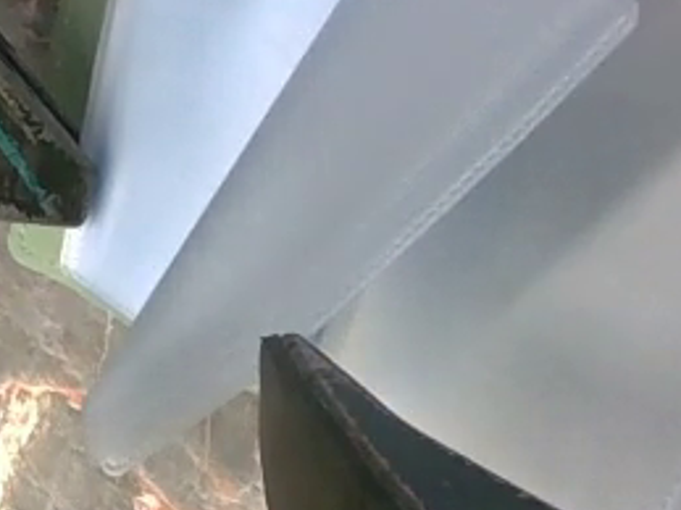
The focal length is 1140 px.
1. How much more depth does pixel (642, 285) have than pixel (311, 471)?
54 millimeters
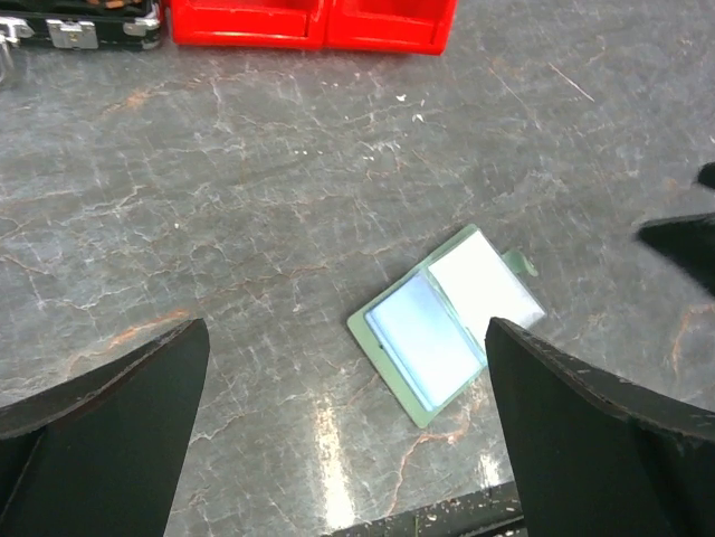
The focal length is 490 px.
2. How much more depth does pixel (399, 229) have than pixel (221, 317)?
72 millimeters
